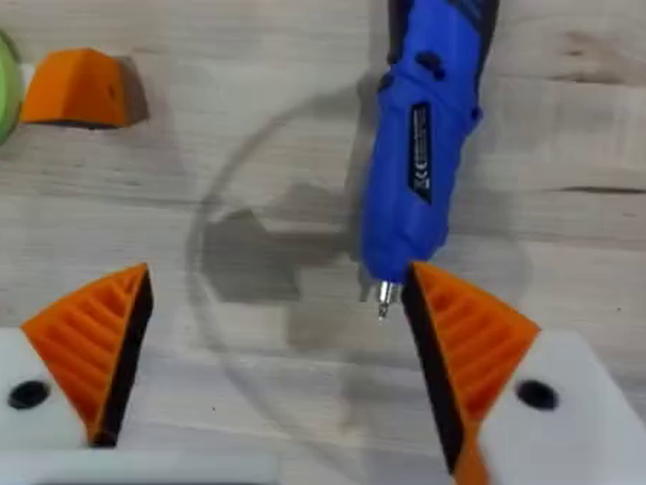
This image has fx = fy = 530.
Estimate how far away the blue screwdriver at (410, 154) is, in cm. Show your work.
Real size ≈ 4.5 cm
Edge pixels: (373, 150), (459, 161)
Size in the image = √((459 − 373)² + (161 − 150)²) = 87 px
Distance from the camera = focal length × real size ÷ size in the image = 530 × 4.5 ÷ 87 = 27.4 cm
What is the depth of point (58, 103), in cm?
23.9
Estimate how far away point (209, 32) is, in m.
0.31
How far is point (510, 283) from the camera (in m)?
0.32
